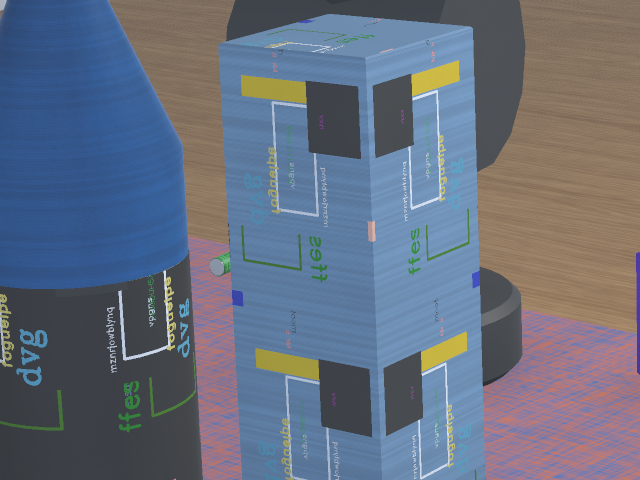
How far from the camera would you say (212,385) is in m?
1.145

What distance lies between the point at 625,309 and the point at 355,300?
8.841 ft

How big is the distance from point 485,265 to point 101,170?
308.7cm

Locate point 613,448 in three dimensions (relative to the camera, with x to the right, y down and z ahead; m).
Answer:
(0.126, 0.089, 1.040)

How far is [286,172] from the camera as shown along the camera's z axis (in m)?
0.923

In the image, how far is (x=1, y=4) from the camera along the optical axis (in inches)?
251.21

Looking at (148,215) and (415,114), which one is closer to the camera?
(148,215)

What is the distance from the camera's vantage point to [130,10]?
629.4 centimetres

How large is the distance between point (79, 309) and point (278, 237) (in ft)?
0.563

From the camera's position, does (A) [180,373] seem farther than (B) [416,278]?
No

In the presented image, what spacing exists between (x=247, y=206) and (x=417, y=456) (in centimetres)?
11.8

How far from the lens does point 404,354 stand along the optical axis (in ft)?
3.056

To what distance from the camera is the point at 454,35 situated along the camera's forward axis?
931 millimetres

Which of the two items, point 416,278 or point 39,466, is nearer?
point 39,466

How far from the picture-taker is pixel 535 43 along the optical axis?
5612 mm

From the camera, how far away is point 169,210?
0.787m

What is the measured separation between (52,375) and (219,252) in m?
0.593

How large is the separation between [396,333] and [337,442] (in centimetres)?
5.0

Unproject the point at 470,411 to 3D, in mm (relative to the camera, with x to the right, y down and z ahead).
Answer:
(60, 69, 974)

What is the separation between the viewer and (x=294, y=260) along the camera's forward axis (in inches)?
36.67

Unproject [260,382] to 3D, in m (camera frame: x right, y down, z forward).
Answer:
(-0.023, 0.056, 0.957)
